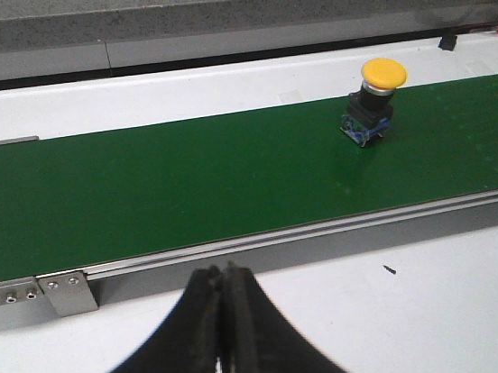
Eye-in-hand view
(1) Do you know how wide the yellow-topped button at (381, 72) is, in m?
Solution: 0.036 metres
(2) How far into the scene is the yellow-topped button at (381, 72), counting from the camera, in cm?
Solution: 37.6 centimetres
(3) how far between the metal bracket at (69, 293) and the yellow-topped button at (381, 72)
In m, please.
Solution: 0.316 metres
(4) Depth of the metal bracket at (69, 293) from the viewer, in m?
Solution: 0.358 metres
